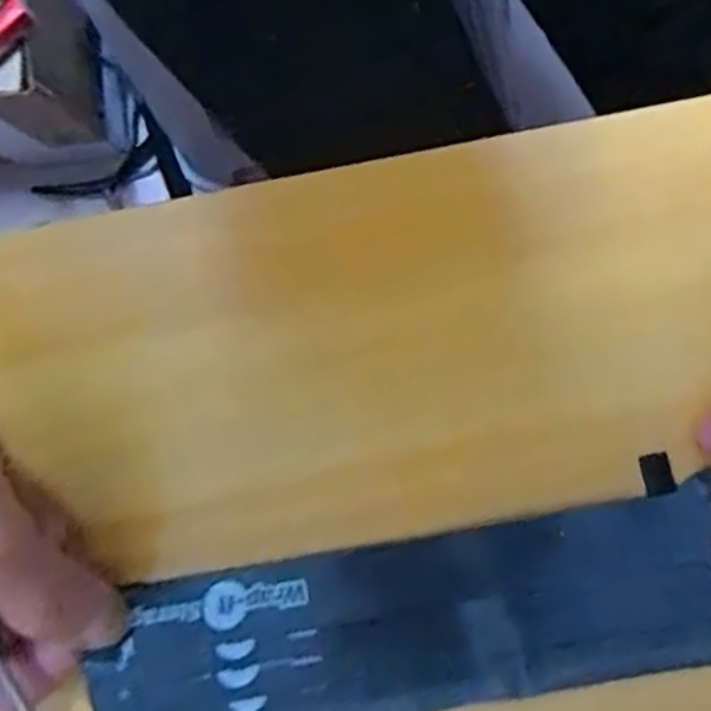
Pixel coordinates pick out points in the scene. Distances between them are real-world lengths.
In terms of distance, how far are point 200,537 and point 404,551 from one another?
0.061 metres

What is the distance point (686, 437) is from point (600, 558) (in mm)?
44

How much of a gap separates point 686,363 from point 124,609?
18.1 centimetres

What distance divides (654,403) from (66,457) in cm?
17.7

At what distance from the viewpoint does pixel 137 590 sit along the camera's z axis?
280mm

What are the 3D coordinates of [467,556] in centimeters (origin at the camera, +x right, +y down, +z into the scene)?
(3.5, 5.9, 27.2)

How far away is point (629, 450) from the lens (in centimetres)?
26.4

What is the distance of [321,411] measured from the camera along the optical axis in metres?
0.287

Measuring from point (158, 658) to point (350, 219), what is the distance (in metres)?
0.141

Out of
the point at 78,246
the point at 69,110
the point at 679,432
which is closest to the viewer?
the point at 679,432

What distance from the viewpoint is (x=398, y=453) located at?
0.282 m

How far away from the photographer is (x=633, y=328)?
10.59 inches

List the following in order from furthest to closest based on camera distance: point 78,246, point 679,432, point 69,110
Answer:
point 69,110
point 78,246
point 679,432

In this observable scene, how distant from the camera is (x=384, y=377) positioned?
0.286 m

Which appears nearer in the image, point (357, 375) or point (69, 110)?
point (357, 375)

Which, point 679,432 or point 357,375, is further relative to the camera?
point 357,375

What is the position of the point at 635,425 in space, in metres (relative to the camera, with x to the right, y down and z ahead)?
(0.085, 0.021, 0.265)

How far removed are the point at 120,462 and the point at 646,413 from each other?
0.523 feet

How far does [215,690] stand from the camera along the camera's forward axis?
275mm

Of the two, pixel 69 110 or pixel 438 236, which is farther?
pixel 69 110

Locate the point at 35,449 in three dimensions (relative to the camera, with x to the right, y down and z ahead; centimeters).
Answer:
(-9.3, 2.6, 28.5)

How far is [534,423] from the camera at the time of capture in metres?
0.274

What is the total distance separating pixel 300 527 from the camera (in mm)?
279
